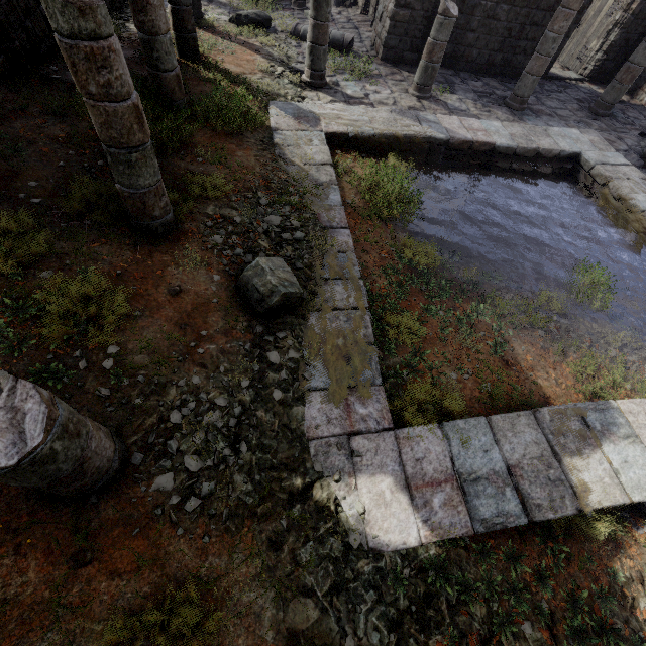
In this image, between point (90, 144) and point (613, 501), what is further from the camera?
point (90, 144)

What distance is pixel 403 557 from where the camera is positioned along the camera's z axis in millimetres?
3457

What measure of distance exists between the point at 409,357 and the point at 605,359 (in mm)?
3702

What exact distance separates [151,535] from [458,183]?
30.6 feet

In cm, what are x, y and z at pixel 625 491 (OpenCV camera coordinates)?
(376, 209, 402)

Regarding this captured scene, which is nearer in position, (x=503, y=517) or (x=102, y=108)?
(x=102, y=108)

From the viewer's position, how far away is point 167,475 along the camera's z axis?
10.7 feet

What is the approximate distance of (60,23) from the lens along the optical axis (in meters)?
2.83

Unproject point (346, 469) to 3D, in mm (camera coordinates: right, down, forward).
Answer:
(281, 1737, 3820)

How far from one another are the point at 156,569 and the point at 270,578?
1014 mm

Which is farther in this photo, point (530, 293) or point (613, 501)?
point (530, 293)

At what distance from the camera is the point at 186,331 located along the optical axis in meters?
4.16

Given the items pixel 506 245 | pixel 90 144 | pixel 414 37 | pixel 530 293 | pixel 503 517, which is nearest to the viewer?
pixel 503 517

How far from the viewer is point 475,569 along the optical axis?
11.5 feet

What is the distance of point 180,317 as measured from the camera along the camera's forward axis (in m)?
4.23

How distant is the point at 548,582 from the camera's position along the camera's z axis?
11.6 ft

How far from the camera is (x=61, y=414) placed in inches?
89.6

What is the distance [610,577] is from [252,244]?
633 centimetres

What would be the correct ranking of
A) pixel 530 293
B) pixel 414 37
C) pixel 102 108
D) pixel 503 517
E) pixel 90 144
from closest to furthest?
pixel 102 108 < pixel 503 517 < pixel 90 144 < pixel 530 293 < pixel 414 37

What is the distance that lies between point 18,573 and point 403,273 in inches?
238

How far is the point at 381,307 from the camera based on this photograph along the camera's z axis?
5516 mm

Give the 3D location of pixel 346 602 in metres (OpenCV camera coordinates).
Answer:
(0.23, 2.73, 3.16)

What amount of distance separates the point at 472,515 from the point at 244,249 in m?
4.77
